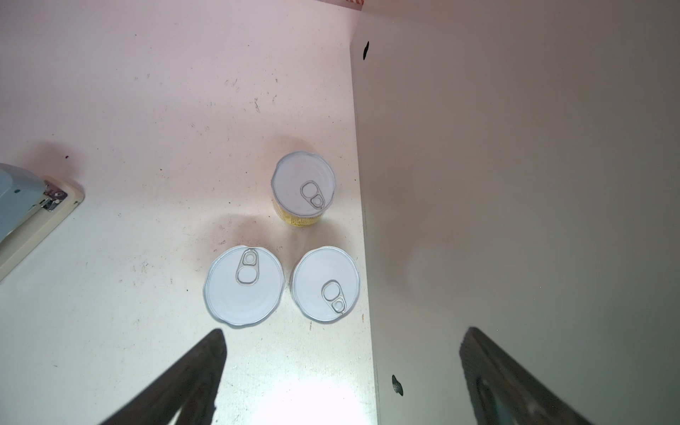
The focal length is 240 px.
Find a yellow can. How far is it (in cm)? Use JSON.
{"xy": [303, 179], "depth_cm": 27.2}
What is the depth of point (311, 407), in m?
0.28
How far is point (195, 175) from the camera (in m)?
0.30
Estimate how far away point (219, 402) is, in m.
0.26
